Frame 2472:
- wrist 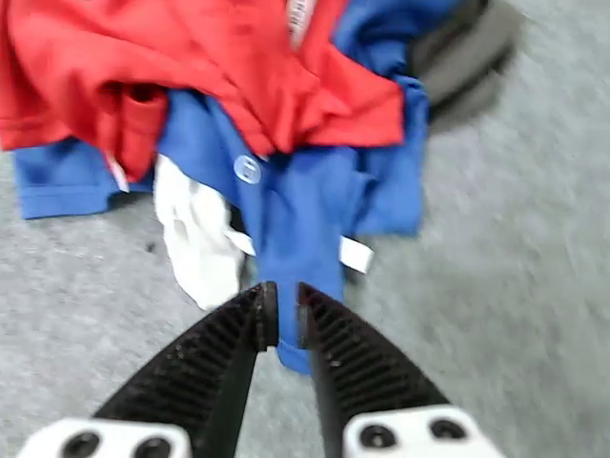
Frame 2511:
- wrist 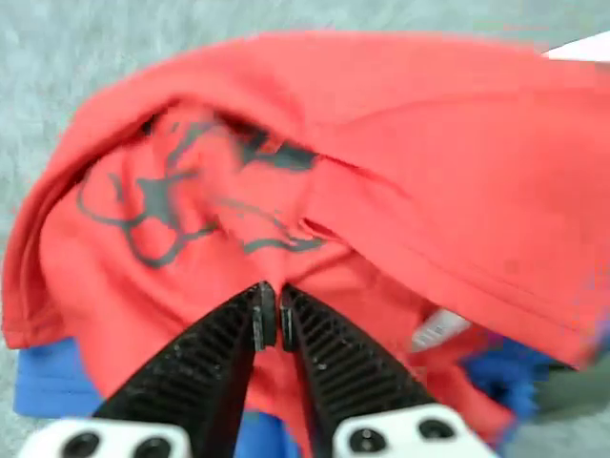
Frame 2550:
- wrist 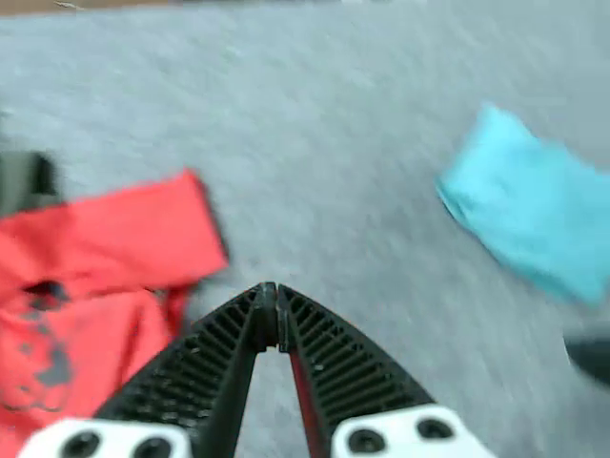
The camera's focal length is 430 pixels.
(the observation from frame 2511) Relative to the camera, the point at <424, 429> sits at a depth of 76mm.
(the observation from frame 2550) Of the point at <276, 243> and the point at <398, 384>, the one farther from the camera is the point at <276, 243>.
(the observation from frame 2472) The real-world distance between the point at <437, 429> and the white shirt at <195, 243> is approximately 169mm.
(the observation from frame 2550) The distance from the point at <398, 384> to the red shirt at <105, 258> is 307mm.
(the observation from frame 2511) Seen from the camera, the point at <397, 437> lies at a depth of 73mm.
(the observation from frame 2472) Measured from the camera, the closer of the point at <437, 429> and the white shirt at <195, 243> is the point at <437, 429>.
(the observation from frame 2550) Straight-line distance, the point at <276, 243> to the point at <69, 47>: 287mm.
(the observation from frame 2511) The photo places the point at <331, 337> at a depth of 105mm.
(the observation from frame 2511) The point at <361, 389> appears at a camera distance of 88mm.
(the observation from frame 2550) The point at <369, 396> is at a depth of 87mm.
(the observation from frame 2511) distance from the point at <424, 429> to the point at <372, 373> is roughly 18mm
